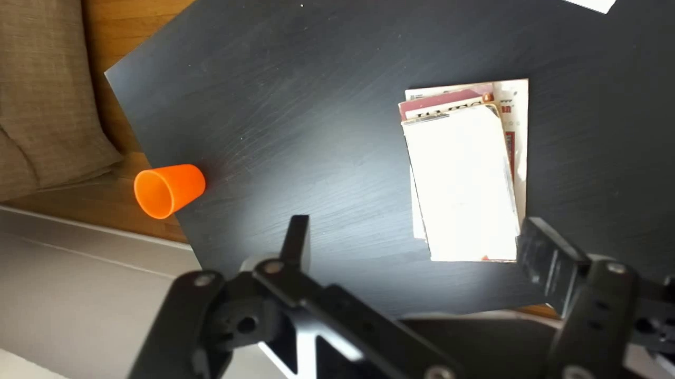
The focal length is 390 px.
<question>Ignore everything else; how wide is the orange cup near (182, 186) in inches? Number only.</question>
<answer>2.9</answer>
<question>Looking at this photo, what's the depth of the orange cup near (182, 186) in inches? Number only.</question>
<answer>23.3</answer>
